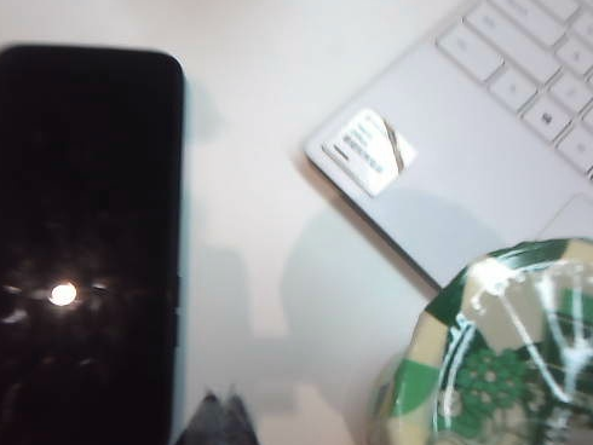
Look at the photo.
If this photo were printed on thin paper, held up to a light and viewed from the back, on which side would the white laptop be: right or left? left
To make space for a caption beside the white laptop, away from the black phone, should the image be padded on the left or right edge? right
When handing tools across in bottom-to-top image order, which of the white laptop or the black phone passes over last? the white laptop
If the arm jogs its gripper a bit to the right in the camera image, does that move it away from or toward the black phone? away from
